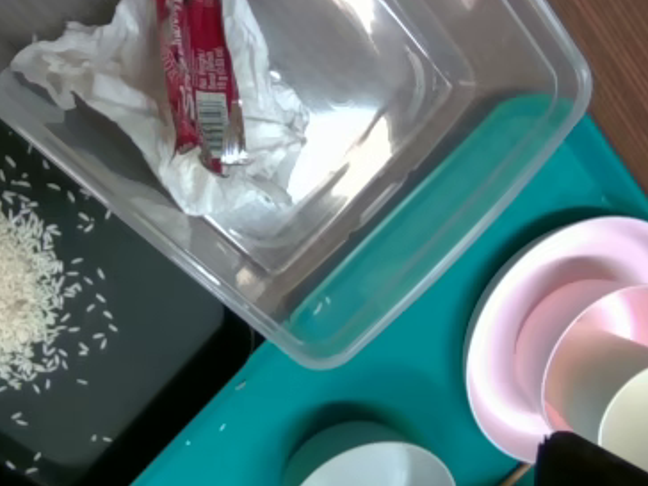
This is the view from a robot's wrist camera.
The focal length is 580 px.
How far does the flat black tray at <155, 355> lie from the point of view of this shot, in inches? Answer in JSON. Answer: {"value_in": 13.6}
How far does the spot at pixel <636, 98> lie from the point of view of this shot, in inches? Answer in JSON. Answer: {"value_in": 15.9}
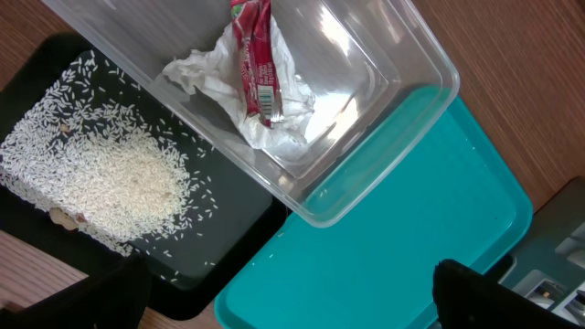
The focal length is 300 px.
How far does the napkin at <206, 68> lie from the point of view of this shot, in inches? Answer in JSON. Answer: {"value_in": 10.3}
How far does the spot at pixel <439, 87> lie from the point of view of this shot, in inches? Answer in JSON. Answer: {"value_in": 10.5}
